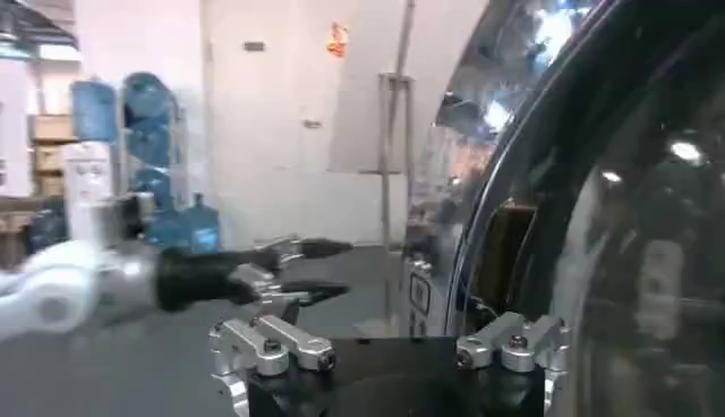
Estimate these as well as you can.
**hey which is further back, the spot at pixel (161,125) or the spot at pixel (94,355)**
The spot at pixel (161,125).

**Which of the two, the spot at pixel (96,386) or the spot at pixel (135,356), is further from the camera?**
The spot at pixel (135,356).

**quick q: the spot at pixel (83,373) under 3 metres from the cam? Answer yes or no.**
Yes.

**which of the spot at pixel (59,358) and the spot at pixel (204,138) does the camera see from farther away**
The spot at pixel (204,138).

